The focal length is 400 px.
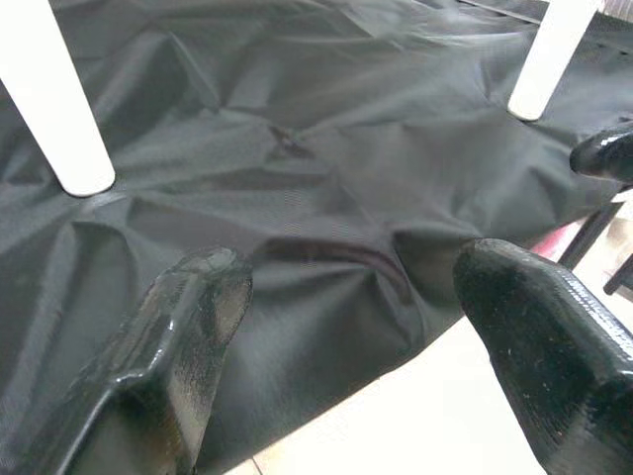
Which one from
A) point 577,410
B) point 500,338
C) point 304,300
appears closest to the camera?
point 577,410

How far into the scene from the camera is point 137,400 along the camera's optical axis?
5.6 centimetres

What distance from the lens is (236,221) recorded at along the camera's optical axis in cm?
15.0

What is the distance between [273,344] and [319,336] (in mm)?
17

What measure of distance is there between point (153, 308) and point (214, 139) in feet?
0.401

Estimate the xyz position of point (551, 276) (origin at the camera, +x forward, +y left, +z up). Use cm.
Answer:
(7.2, -4.1, -0.7)

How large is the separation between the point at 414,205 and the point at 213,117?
0.328 ft

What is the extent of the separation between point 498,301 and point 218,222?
0.101 meters

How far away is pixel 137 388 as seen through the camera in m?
0.056

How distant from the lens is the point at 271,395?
123 mm

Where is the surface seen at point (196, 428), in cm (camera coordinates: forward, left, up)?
(7.0, 2.1, -3.4)

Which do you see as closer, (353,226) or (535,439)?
(535,439)

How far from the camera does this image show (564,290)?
0.224 feet

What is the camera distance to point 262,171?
16.9 cm

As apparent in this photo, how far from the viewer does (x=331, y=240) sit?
0.501 ft

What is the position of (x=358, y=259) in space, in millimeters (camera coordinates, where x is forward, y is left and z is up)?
(154, -15, -9)

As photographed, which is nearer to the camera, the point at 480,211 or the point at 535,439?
the point at 535,439

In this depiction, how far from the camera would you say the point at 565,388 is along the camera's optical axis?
0.062 meters

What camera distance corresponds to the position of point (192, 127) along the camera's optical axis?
0.591 ft

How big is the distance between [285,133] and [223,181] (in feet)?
0.133

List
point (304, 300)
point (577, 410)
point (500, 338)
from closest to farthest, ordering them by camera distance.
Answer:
point (577, 410), point (500, 338), point (304, 300)

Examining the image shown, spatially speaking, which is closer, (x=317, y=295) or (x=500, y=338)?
(x=500, y=338)
